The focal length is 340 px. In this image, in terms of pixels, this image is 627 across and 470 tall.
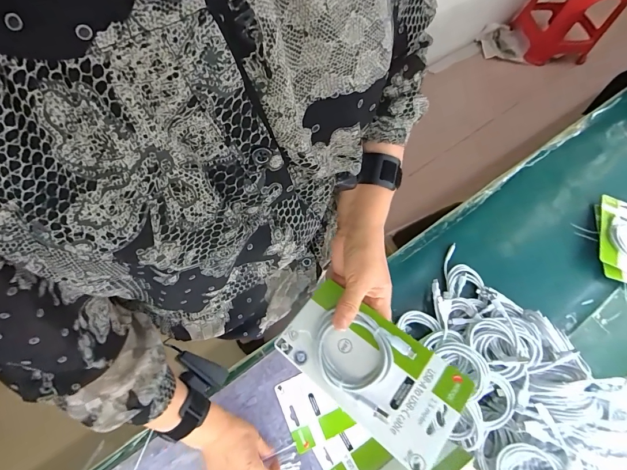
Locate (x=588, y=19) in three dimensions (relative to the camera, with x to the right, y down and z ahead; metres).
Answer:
(1.533, -1.216, 1.969)

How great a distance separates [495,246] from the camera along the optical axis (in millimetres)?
795

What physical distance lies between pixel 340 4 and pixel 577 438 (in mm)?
616

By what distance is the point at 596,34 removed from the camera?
194.5cm

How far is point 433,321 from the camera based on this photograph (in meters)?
0.599

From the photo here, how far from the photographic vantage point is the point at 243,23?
0.153 metres

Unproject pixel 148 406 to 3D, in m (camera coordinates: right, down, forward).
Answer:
(-0.175, 0.181, 0.350)

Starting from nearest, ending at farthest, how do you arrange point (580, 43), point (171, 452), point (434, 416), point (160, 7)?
1. point (160, 7)
2. point (434, 416)
3. point (171, 452)
4. point (580, 43)

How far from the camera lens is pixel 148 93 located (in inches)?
5.97

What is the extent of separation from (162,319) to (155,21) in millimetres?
375

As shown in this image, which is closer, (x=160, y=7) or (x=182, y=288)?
(x=160, y=7)

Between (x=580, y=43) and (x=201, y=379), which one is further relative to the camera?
(x=580, y=43)

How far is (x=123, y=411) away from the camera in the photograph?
329 mm

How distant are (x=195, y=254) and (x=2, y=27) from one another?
0.480 ft

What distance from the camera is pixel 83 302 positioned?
28.6 centimetres

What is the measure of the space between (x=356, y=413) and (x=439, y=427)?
0.075m

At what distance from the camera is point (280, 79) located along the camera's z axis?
6.80 inches

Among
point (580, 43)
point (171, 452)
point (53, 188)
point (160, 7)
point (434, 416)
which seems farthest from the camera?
point (580, 43)

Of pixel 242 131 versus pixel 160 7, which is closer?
pixel 160 7

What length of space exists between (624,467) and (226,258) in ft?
1.957

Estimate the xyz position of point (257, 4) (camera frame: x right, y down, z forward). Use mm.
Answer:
(-26, -106, 149)

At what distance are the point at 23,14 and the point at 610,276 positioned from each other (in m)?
0.907

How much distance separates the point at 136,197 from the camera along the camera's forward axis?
0.552 ft
